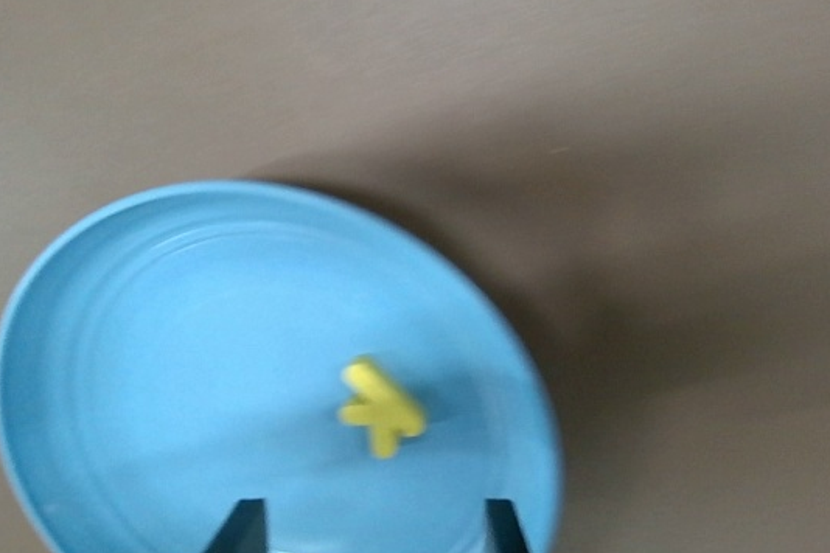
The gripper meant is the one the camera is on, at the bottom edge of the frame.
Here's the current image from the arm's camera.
fingertips to the blue plate seen at (177, 340) along approach axis = 0.052 meters
left or right from the fingertips to the blue plate seen at (177, 340) = left
Wrist image vertical direction from the gripper axis for the blue plate seen at (177, 340) = up
